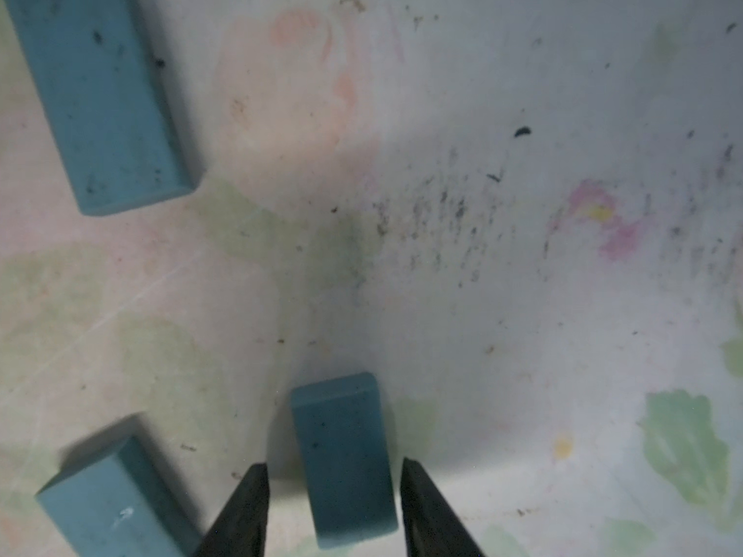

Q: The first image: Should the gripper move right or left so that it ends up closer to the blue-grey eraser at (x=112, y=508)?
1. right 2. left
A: 2
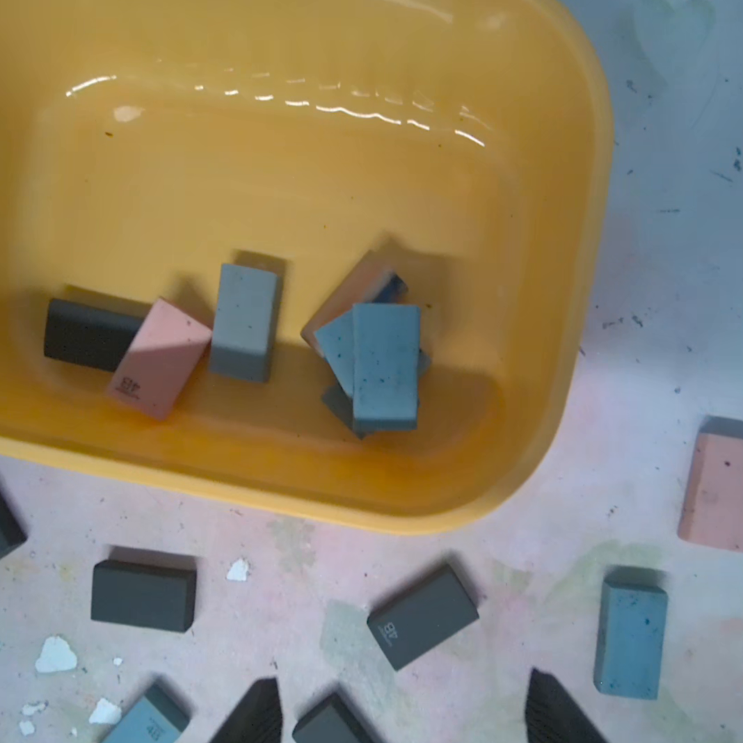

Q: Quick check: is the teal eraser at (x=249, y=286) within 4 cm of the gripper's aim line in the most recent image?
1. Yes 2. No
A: 2
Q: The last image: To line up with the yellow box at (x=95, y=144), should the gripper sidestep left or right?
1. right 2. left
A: 2
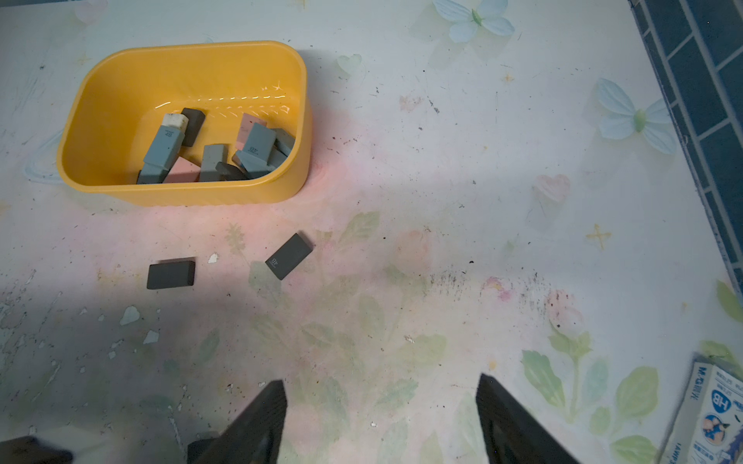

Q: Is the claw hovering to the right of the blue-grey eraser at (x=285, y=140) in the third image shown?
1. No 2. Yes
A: 2
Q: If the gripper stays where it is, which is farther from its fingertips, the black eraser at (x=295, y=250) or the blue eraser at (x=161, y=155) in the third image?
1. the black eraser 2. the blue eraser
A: 2
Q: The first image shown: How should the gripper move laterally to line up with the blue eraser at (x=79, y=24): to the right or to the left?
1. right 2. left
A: 2
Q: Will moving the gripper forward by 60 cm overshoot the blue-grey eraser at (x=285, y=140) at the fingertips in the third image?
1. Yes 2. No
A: 1
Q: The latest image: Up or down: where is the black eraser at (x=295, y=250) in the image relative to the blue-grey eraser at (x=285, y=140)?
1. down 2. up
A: 1
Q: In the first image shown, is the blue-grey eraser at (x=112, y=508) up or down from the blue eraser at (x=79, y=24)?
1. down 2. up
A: 1
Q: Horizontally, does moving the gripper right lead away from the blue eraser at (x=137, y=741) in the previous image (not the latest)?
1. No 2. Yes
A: 2
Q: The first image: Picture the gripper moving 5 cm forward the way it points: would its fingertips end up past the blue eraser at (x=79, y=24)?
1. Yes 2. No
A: 1
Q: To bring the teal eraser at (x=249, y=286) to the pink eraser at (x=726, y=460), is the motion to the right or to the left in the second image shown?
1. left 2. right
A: 2
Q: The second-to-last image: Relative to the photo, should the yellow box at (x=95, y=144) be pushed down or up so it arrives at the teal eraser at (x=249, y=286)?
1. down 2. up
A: 1
